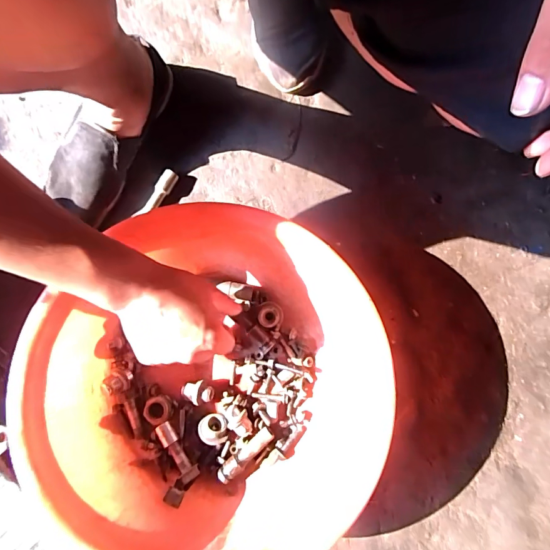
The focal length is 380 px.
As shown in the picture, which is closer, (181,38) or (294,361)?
(294,361)

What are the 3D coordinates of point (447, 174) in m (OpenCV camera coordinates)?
(0.251, -0.146, 0.551)

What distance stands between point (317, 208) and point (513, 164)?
30.2 cm

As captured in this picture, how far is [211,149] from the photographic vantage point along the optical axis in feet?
1.83

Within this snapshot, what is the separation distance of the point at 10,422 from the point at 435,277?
0.51m

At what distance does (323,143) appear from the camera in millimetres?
558

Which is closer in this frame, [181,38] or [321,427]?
[321,427]

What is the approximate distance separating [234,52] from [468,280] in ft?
1.58

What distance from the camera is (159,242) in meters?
0.41

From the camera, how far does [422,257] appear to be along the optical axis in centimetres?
52.3

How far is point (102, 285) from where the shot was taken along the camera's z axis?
0.33 meters

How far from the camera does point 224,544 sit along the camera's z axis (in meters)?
0.38

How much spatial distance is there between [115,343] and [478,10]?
46.6 centimetres

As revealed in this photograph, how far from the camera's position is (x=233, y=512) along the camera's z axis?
41.9cm

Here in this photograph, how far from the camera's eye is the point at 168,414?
0.46 metres

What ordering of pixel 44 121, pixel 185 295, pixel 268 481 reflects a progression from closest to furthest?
pixel 185 295
pixel 268 481
pixel 44 121

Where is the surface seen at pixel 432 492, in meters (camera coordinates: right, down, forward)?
(0.189, 0.263, 0.453)

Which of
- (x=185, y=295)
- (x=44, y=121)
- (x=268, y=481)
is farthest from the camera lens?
(x=44, y=121)

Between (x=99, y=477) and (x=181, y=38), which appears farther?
(x=181, y=38)

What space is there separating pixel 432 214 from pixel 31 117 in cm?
61.0

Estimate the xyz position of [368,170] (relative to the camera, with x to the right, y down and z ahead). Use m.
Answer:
(0.137, -0.152, 0.552)

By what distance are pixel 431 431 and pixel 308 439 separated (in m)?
0.15

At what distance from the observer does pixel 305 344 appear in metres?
0.48
